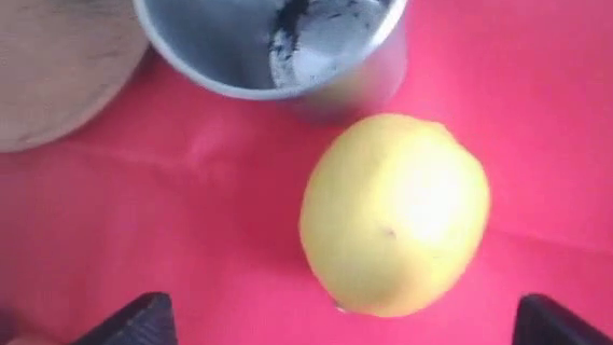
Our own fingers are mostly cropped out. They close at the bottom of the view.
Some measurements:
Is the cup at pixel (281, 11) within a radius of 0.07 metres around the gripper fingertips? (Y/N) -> N
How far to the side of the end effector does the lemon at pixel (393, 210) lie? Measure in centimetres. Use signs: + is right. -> 1.3
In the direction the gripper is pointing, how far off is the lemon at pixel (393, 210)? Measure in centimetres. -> 3.4
